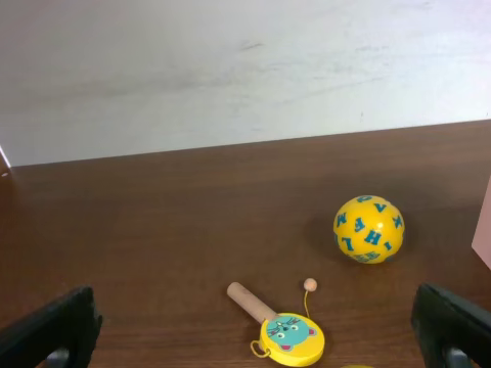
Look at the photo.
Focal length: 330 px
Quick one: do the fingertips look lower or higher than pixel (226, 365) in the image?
higher
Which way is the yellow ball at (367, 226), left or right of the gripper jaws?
right
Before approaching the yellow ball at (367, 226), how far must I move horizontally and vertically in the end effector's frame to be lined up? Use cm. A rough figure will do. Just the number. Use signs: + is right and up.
(10, -10)
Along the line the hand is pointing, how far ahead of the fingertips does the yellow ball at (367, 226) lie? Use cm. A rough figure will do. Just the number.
19
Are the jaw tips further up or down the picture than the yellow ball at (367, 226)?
down
